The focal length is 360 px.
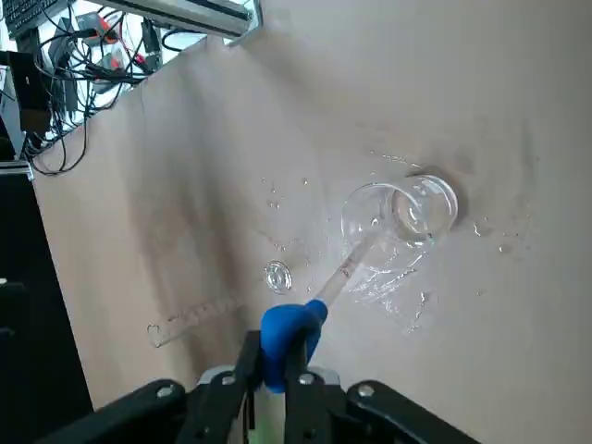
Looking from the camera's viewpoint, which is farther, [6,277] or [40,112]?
[6,277]

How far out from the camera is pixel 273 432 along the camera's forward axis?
2.350 feet

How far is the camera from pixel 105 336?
3.831ft

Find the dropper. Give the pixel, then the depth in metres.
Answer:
[346,267], 0.521 metres

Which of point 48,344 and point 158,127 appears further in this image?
point 48,344

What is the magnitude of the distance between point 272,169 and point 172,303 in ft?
1.56

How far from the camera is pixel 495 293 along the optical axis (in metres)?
0.41

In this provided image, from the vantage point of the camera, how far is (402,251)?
47.2 centimetres

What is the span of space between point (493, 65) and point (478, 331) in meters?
0.30

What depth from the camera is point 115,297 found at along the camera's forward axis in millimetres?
1061

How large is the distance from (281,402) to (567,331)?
497mm

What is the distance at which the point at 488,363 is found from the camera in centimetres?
43.1

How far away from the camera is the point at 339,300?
0.55m

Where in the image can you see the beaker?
(422, 213)

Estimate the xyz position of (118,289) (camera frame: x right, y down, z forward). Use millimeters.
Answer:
(-516, 190, 1031)

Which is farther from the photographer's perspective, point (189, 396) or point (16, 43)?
point (16, 43)

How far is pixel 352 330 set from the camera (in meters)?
0.55

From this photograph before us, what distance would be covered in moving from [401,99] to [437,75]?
1.86 inches

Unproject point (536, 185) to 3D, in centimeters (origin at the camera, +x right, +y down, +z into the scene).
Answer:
(24.6, -3.9, 36.6)
